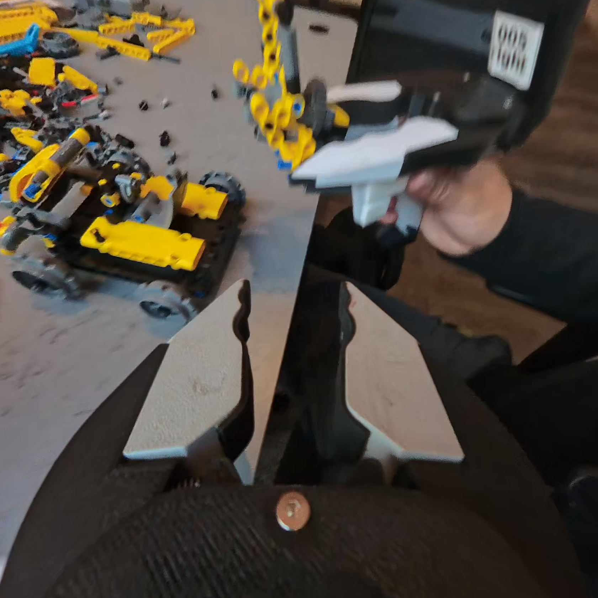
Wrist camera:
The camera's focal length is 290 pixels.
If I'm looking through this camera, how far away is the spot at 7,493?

~141 millimetres

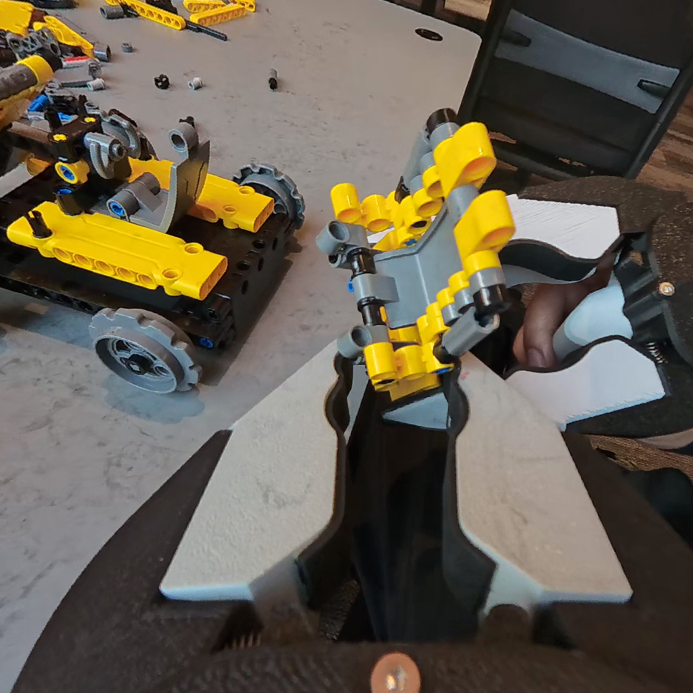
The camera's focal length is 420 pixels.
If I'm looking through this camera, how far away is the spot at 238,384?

~190 millimetres

